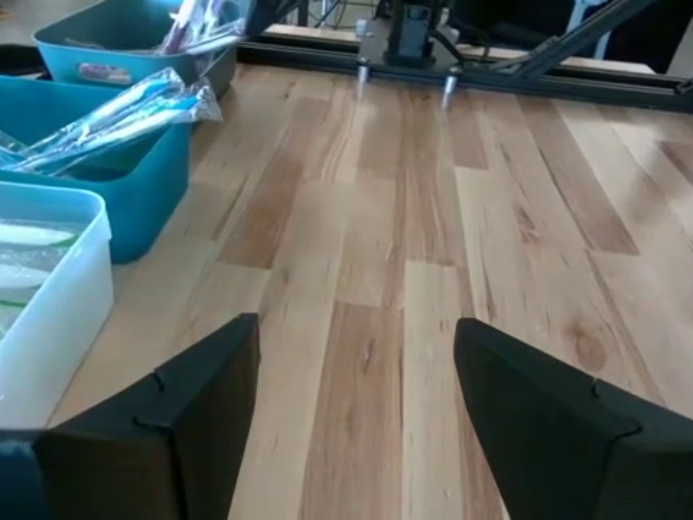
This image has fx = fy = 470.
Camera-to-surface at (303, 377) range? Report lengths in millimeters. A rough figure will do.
Roughly 247mm.

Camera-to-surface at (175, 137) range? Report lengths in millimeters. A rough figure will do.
Roughly 313mm.

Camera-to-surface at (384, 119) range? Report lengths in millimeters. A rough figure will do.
Roughly 500mm.

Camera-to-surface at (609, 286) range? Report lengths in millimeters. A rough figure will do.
Roughly 330mm.

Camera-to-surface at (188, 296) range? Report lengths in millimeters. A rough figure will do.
Roughly 281mm.

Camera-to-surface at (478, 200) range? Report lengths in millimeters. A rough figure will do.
Roughly 397mm.

